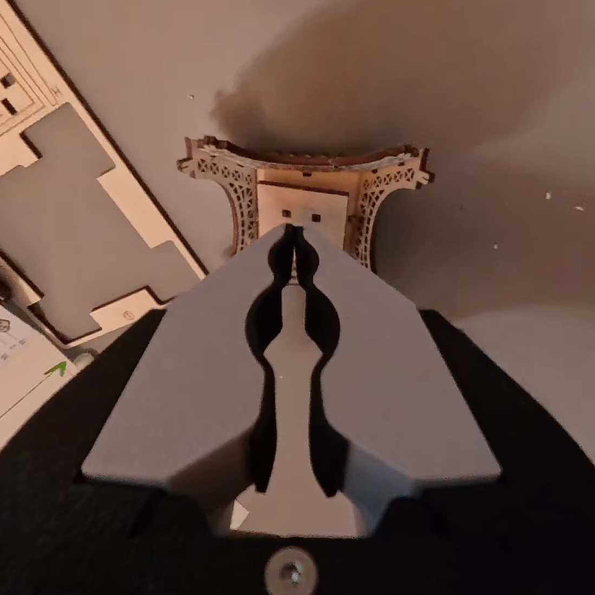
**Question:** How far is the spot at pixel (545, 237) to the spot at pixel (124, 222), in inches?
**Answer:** around 6.4 inches

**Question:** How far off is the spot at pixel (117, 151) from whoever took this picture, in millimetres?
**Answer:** around 156 millimetres

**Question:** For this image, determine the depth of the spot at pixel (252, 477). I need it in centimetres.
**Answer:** around 7.6 centimetres

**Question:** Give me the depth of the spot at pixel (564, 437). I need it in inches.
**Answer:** around 2.8 inches

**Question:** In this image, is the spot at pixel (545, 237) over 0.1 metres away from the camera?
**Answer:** yes

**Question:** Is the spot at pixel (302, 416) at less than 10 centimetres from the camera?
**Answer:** no

